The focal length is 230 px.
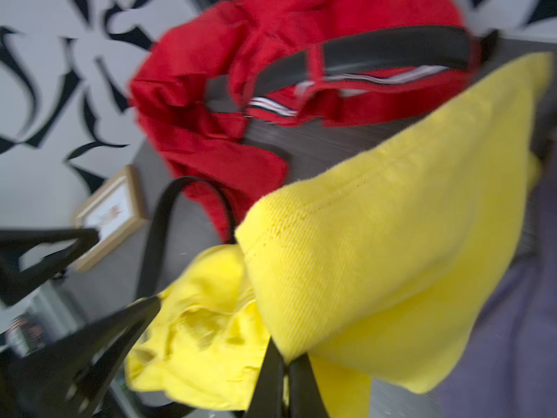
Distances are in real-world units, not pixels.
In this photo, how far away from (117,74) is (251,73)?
38.4cm

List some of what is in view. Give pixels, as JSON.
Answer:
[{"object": "yellow trousers", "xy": [382, 234]}]

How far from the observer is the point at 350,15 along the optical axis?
285 millimetres

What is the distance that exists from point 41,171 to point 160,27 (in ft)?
1.270

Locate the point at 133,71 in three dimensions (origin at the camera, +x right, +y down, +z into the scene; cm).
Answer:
(-32.7, -29.3, 55.2)

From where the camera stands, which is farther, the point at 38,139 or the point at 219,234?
the point at 38,139

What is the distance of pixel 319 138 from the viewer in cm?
38.9

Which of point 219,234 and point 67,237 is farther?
point 219,234

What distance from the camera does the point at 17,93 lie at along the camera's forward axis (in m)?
0.437

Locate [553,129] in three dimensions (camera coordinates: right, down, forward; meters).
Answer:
(0.325, -0.088, 0.261)

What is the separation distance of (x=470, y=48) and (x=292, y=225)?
0.272m

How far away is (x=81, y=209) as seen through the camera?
56.9cm

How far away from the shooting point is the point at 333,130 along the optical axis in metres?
0.381

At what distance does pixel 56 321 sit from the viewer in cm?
53.2

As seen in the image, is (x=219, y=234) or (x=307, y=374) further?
(x=219, y=234)

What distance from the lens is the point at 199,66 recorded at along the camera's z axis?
0.387m

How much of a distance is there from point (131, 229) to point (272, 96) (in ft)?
1.303

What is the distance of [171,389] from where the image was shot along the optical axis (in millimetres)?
266
